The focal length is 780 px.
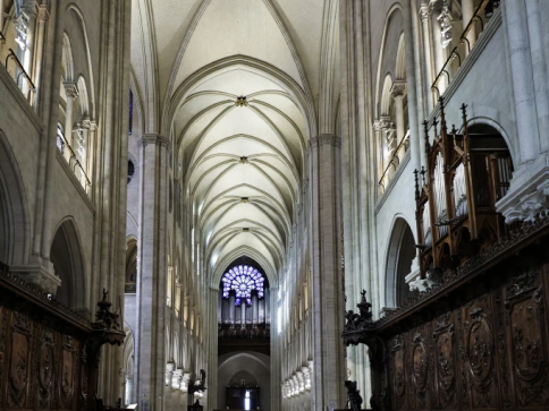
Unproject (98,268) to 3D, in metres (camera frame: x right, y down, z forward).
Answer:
(-3.94, 1.42, 17.25)

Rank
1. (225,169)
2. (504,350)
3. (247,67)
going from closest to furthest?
1. (504,350)
2. (247,67)
3. (225,169)

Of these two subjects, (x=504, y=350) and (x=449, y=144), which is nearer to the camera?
(x=504, y=350)

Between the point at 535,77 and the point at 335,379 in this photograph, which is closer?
the point at 535,77

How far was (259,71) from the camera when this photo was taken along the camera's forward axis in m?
29.3

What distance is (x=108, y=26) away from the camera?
61.9ft

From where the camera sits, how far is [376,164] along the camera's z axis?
58.9ft

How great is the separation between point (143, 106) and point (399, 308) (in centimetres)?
1717

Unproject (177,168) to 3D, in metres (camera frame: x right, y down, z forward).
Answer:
(-4.16, -1.60, 33.23)

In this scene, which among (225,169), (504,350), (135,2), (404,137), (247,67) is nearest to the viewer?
(504,350)

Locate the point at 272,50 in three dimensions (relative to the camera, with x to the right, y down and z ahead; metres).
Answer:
(-0.08, -5.67, 28.57)

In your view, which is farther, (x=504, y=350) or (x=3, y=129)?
(x=3, y=129)

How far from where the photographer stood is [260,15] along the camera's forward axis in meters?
27.2

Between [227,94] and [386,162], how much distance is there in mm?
15714

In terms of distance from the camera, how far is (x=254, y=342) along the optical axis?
55.2 meters

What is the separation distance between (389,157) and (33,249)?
819cm

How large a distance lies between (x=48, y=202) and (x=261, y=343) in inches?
1726

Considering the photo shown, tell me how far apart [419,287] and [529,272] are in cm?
578

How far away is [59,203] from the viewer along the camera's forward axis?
45.7 feet

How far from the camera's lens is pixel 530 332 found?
7.42 m

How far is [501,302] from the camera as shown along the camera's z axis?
26.7 ft

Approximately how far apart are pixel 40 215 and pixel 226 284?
44538 millimetres

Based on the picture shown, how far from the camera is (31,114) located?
41.1 feet
